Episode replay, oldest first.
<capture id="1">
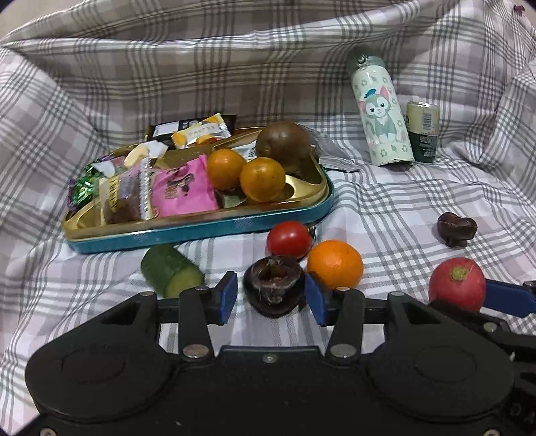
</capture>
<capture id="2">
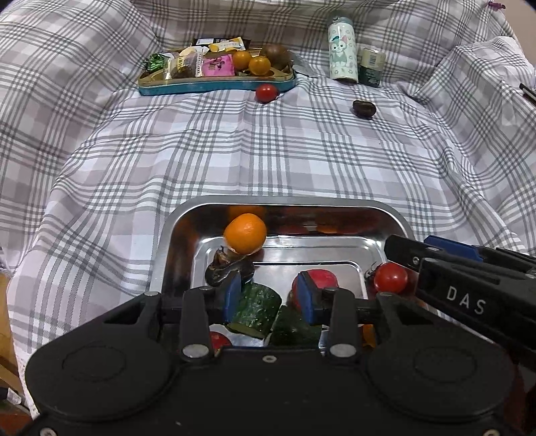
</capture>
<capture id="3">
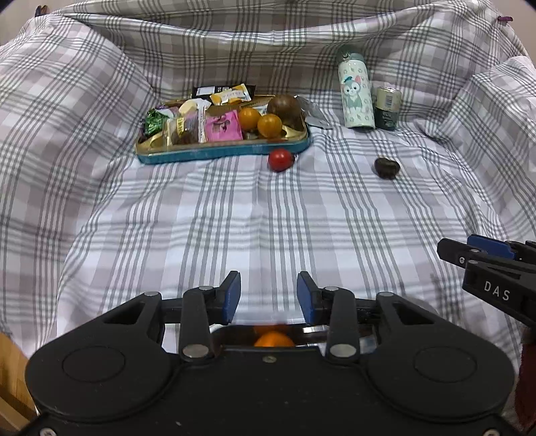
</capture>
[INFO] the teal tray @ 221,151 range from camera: 0.387 meters
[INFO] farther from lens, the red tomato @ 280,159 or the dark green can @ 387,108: The dark green can
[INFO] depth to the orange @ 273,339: 0.203 meters
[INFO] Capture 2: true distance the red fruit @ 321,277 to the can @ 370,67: 0.519 meters
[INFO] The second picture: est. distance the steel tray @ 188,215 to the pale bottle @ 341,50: 0.490 meters
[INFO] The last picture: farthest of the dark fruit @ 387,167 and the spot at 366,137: The spot at 366,137
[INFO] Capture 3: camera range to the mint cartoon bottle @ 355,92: 0.443 meters
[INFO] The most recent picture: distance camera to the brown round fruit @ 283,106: 0.404 meters
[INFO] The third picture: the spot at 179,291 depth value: 0.237 meters
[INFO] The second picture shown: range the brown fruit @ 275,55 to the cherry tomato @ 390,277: 0.432 meters
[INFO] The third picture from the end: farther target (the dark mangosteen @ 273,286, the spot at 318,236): The spot at 318,236
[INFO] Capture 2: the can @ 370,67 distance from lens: 0.471 meters
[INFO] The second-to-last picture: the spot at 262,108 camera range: 0.376 meters
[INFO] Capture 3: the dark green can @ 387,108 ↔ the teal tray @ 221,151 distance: 0.361 meters
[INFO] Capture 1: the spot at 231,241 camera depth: 0.219 meters
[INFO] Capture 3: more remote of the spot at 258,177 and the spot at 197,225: The spot at 258,177
